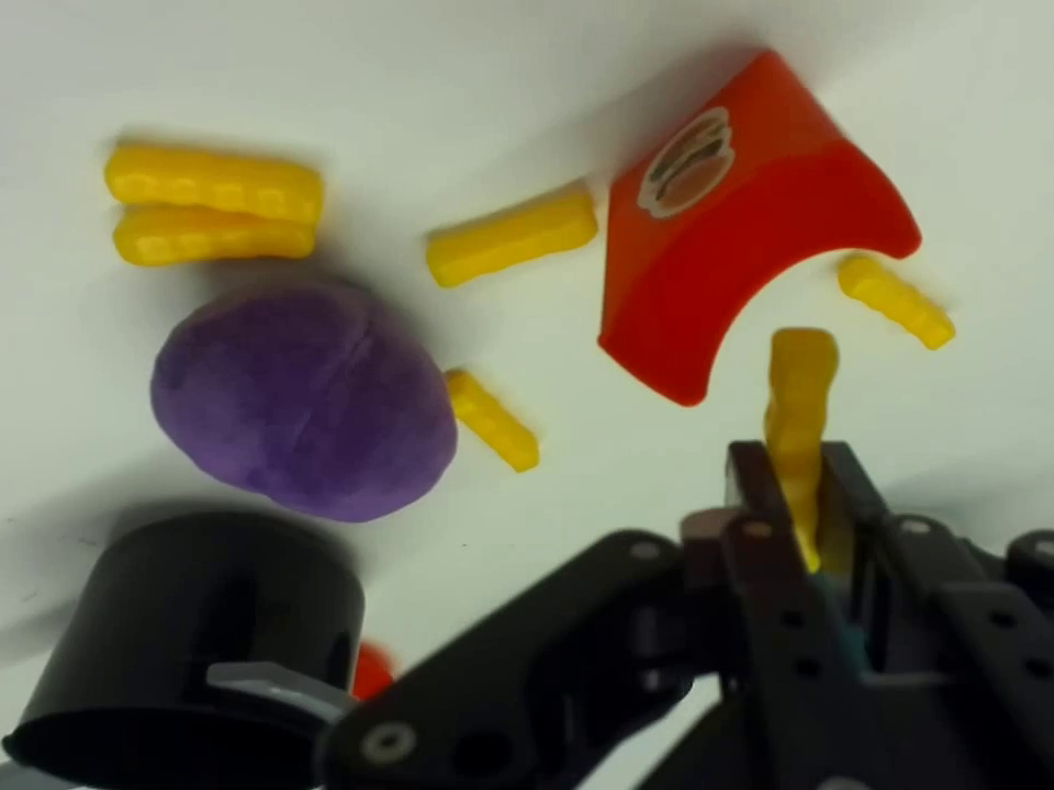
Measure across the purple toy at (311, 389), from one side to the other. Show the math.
Physical size ~ 6.6 cm
Opposite edges: (269, 496), (352, 289)
Size in pixels = sqrt((352 - 269)**2 + (496 - 289)**2) = 223 px
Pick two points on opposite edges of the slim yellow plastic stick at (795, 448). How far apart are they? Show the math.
Physical size ~ 1.1 cm
Opposite edges: (766, 446), (820, 450)
Size in pixels = sqrt((820 - 766)**2 + (450 - 446)**2) = 54 px
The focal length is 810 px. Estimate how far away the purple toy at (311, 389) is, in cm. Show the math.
Depth = focal length * physical size / size in pixels = 810 * 6.6 / 223 = 24.0 cm
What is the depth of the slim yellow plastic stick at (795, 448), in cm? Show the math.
Depth = focal length * physical size / size in pixels = 810 * 1.1 / 54 = 16.5 cm
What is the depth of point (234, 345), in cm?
22.3
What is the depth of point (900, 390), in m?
0.332
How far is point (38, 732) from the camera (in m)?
0.304
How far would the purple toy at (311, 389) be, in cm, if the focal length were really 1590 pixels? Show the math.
Depth = focal length * physical size / size in pixels = 1590 * 6.6 / 223 = 47.1 cm
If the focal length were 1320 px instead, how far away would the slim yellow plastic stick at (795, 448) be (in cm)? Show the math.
Depth = focal length * physical size / size in pixels = 1320 * 1.1 / 54 = 26.9 cm
